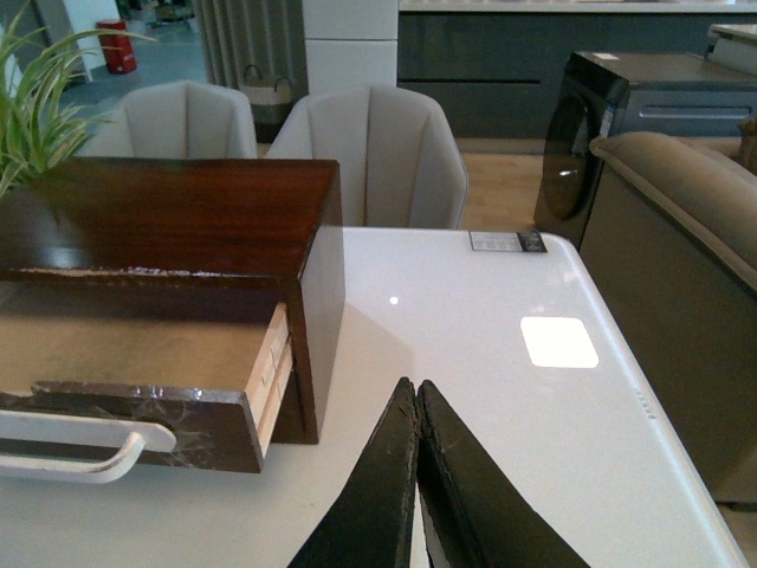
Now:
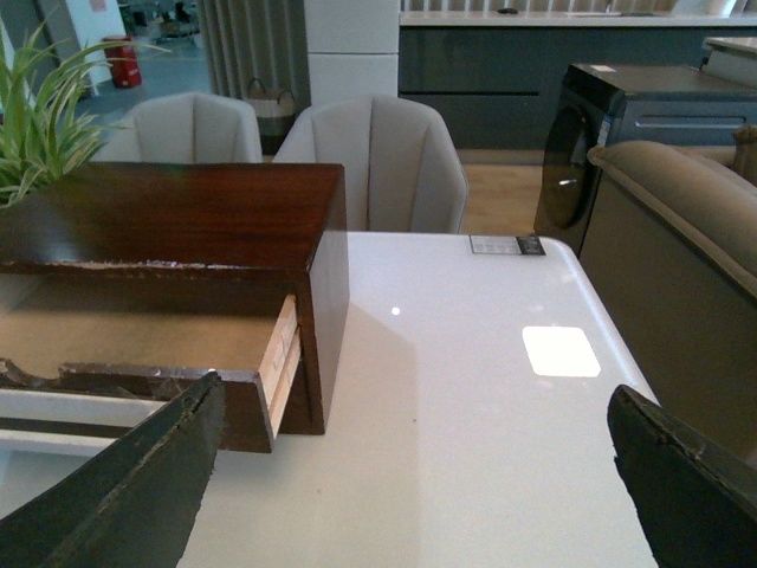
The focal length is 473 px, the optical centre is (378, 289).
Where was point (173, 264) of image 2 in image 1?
[156, 271]
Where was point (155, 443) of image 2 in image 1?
on the gripper
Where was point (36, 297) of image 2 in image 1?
[16, 301]
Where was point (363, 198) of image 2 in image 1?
[361, 190]
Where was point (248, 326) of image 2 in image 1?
[238, 333]
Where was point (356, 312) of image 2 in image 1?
[352, 313]
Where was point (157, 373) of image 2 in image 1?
[137, 392]
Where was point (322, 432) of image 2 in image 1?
[315, 441]
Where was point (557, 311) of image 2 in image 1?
[559, 312]
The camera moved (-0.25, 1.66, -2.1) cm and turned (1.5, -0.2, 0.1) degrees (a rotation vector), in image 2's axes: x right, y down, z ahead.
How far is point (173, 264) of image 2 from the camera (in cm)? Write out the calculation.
Match in image 1: (156, 271)
Lens distortion: small
With the camera's turn undone = (156, 271) rotated by (-1.5, 0.2, -0.1) degrees = (158, 284)
Shift in y = 284 - 264 = 20 px
Pixels from centre = 284 - 289 = -5 px
Depth = (focal length * move down - pixels from centre * move ahead) / shift = (473 * 1.66 - (-5) * (-2.1)) / 20 = (785.18 - 10.5) / 20 = 774.68 / 20 = 38.7 cm
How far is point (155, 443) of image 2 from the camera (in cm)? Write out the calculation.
Match in image 1: it moves with the camera, so can't triangulate
Depth ≈ 7.6 cm
